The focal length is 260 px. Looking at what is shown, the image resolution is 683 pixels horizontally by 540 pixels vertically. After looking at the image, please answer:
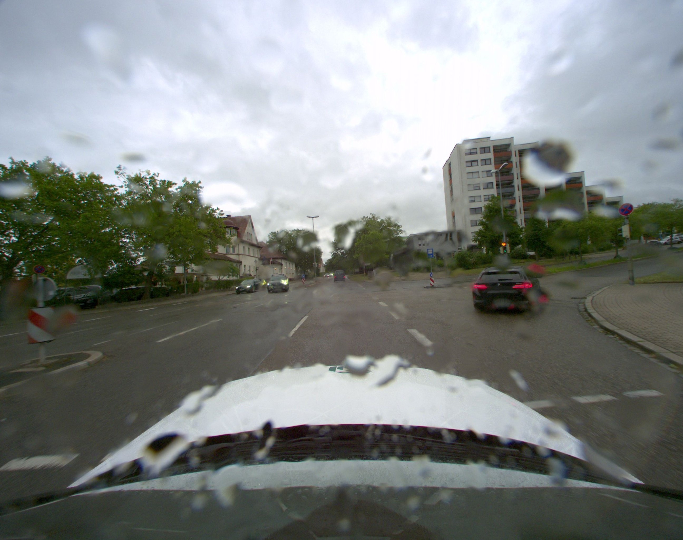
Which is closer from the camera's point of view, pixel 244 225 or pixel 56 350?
pixel 56 350

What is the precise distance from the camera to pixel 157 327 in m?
8.42

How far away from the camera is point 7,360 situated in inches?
162

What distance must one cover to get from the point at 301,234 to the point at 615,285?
2703 inches

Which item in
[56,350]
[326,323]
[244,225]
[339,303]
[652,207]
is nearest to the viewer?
[56,350]

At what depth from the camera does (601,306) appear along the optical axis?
26.9ft

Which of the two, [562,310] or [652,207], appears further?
[652,207]

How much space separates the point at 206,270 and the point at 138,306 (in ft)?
33.7

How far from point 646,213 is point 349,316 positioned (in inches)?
1487

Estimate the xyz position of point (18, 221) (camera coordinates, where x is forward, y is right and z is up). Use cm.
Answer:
(1669, -2140, 303)

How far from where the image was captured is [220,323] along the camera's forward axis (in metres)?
8.60

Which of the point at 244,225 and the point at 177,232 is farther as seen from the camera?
the point at 244,225

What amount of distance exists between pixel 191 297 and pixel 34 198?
12992 millimetres

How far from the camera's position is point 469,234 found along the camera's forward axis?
55.7m

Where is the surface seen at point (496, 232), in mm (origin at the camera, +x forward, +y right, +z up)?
(35287, 20667, 4851)

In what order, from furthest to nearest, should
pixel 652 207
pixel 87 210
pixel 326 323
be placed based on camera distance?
pixel 652 207 > pixel 87 210 > pixel 326 323

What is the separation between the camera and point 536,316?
24.1ft

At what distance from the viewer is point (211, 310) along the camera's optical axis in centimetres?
1310

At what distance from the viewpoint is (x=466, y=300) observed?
833 centimetres

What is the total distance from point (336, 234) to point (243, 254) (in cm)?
2301

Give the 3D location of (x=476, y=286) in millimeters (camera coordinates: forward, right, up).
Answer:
(8283, 4231, -564)

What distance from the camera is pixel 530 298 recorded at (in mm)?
7379

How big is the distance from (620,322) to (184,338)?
35.2 feet
